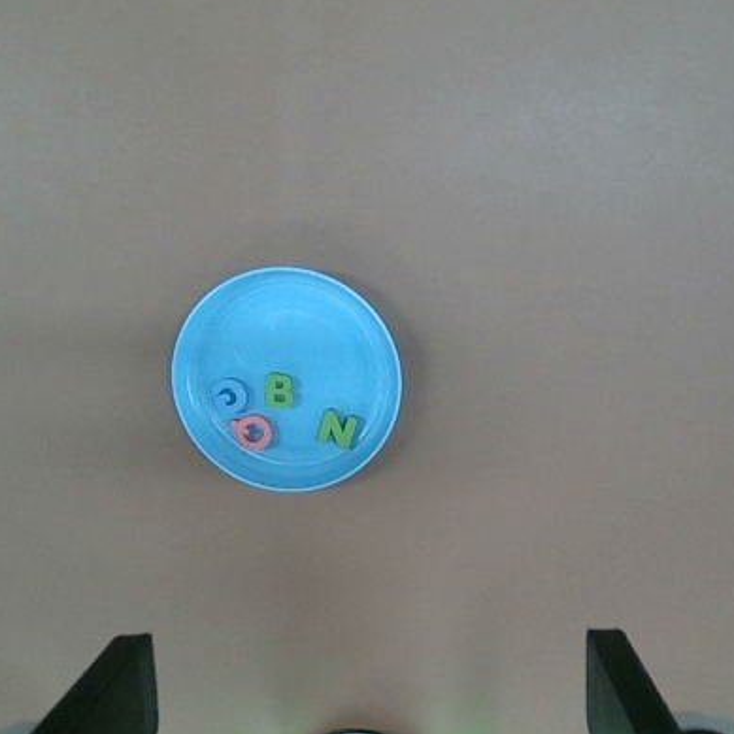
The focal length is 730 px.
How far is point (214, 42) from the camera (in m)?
0.591
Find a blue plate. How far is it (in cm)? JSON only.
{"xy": [287, 374], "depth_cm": 64.4}
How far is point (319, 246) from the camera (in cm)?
62.4
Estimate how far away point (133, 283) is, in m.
0.637
